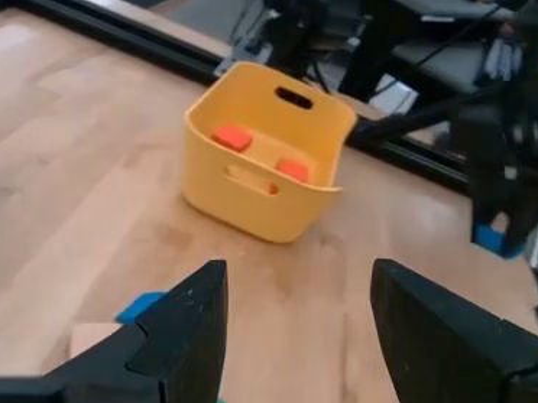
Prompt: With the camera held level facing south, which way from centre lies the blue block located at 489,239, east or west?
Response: west

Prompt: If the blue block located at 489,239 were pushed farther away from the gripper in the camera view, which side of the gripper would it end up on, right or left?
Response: right

